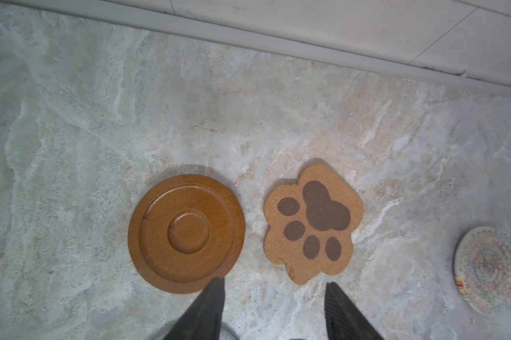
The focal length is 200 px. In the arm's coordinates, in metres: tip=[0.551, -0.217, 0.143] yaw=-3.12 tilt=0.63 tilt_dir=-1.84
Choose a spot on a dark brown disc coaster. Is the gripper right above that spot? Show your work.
Dark brown disc coaster: pixel (186, 228)
Going straight down, the gripper lands at: (249, 239)
Error right in the picture ≈ -0.064 m
Error up in the picture ≈ 0.015 m
Picture right, in the arm's axes = (cos(yaw), sin(yaw)) = (cos(-3.12), sin(-3.12)) = (-1.000, -0.022)
Picture up, in the arm's axes = (-sin(yaw), cos(yaw)) = (0.022, -1.000)
Move = error right * picture right + error up * picture up = -0.064 * (-1.000, -0.022) + 0.015 * (0.022, -1.000) = (0.064, -0.014) m
Goal = tip + move = (0.551, -0.217) + (0.064, -0.014) = (0.615, -0.231) m
Length of the move = sqrt(0.064^2 + (-0.014)^2) = 0.066 m
Lined up (within 0.02 m)? 0.066 >= 0.02, so no
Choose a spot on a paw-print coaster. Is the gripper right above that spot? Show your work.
Paw-print coaster: pixel (314, 208)
Going straight down, the gripper lands at: (249, 239)
Error right in the picture ≈ 0.074 m
Error up in the picture ≈ 0.031 m
Picture right, in the arm's axes = (cos(yaw), sin(yaw)) = (cos(-3.12), sin(-3.12)) = (-1.000, -0.022)
Picture up, in the arm's axes = (-sin(yaw), cos(yaw)) = (0.022, -1.000)
Move = error right * picture right + error up * picture up = 0.074 * (-1.000, -0.022) + 0.031 * (0.022, -1.000) = (-0.073, -0.033) m
Goal = tip + move = (0.551, -0.217) + (-0.073, -0.033) = (0.478, -0.250) m
Length of the move = sqrt((-0.073)^2 + (-0.033)^2) = 0.080 m
Lined up (within 0.02 m)? 0.080 >= 0.02, so no
